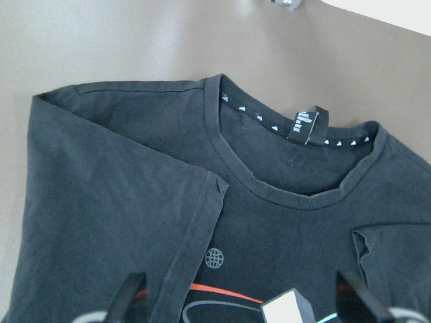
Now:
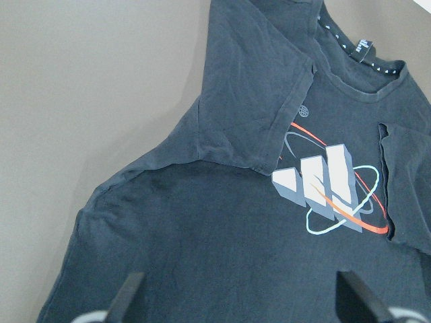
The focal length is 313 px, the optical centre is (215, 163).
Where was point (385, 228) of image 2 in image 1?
out of view
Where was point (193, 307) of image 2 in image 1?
out of view
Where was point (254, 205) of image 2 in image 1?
out of view
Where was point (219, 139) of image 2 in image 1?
out of view
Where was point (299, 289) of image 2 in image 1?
out of view
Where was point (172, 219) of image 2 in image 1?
out of view
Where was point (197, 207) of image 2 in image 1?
out of view
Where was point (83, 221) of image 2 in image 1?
out of view
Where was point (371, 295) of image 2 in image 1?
on the gripper
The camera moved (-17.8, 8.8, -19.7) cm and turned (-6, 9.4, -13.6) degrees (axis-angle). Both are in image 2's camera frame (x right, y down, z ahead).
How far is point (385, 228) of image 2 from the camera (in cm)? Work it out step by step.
In image 1: out of view, so can't triangulate
Depth by eye ≈ 46.3 cm
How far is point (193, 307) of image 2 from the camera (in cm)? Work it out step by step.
In image 1: out of view, so can't triangulate
Depth by eye ≈ 32.2 cm
